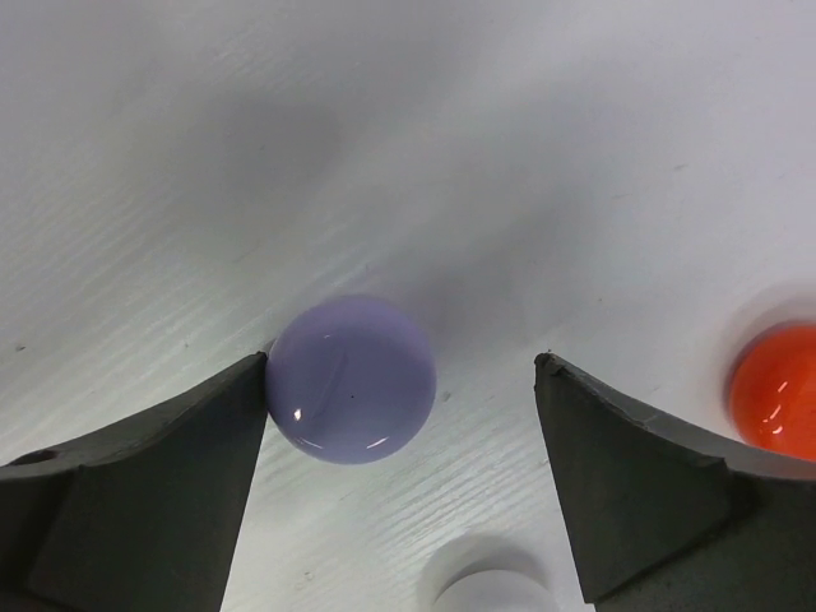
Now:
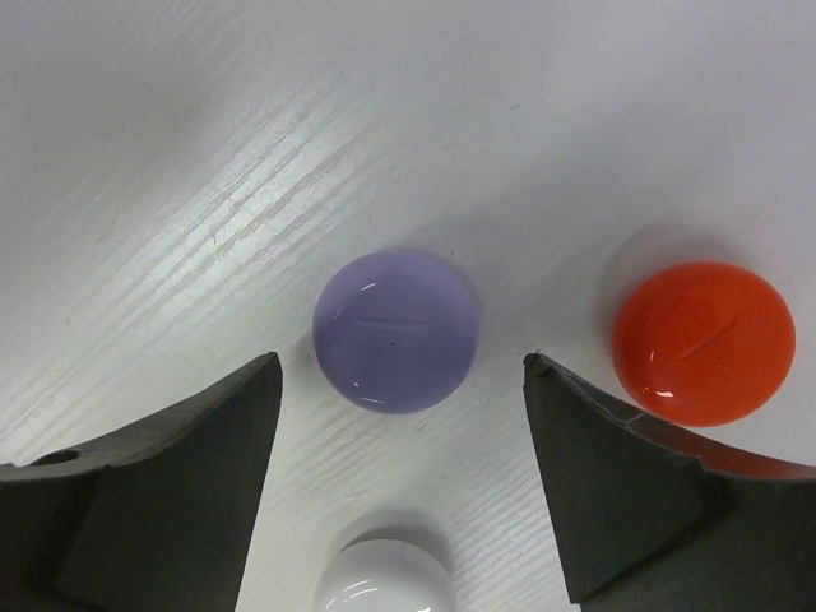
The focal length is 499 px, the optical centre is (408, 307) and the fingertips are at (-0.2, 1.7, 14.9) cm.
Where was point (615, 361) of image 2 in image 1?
[734, 416]
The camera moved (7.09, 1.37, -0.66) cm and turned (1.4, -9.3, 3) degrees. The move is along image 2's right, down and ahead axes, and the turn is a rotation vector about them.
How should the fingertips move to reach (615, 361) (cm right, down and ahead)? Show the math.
Match in image 1: (734, 416)
Lens distortion: small
With the camera's turn undone = (734, 416) rotated by (-1.4, 9.3, -3) degrees = (874, 423)
Parallax in x = 874 - 615 = 259 px
Pixels from centre = 874 - 408 = 466 px
Depth = (focal length · move right - pixels from centre · move ahead) / parallax = (499 · 7.09 - 466 · (-0.66)) / 259 = (3537.91 - (-307.56)) / 259 = 3845.47 / 259 = 14.8 cm
Right of the camera = (x - centre x) · depth / focal length = (615 - 408) · 14.8 / 499 = 6.1 cm
Down from the camera = (y - centre y) · depth / focal length = (361 - 307) · 14.8 / 499 = 1.6 cm
From the fingertips = (right, down, depth) - fingertips = (6.1, 1.6, 14.8) - (-0.2, 1.7, 14.9) = (6.3, -0.1, -0.1) cm
Between the fingers? no
